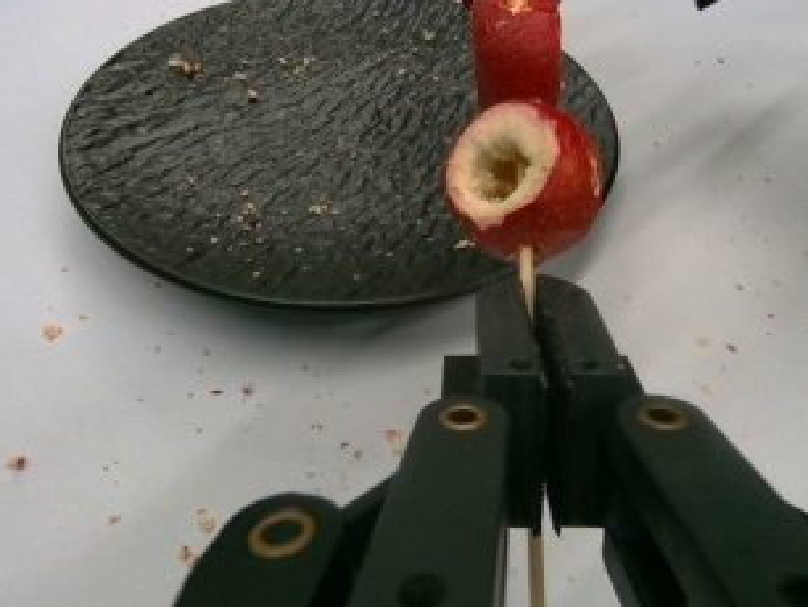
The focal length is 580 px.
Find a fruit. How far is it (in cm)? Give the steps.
Location: (521, 162)
Edges: (447, 180), (600, 180)
Apparent size = 600 - 447 = 153 px
Real size ≈ 2.7 cm
Depth = focal length × real size / apparent size = 580 × 2.7 / 153 = 10.2 cm
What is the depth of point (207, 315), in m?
0.184
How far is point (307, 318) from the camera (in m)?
0.186
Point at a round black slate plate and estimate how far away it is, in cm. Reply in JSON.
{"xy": [254, 167], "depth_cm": 21.5}
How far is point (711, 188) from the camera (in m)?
0.249
